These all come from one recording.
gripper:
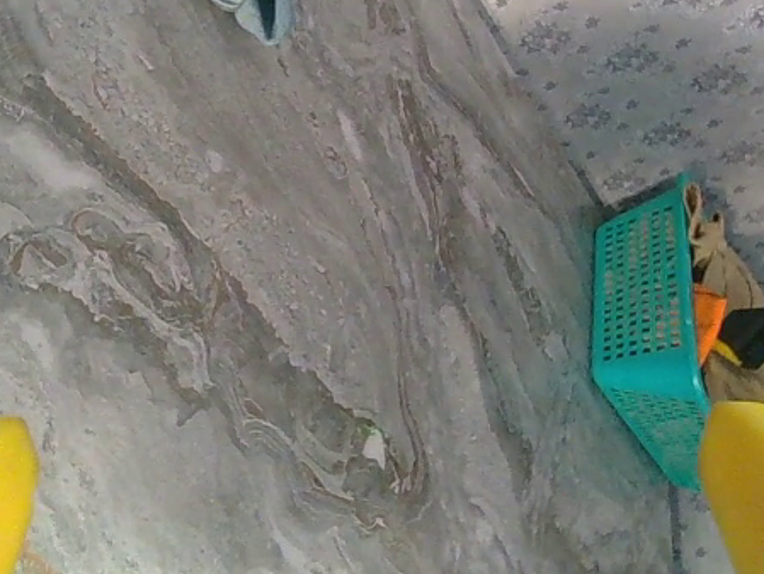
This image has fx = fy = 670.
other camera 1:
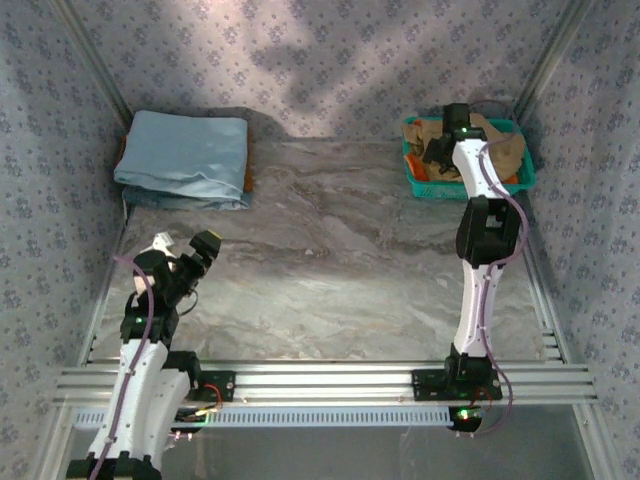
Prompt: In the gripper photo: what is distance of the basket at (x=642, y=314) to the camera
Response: 63.7cm or so.

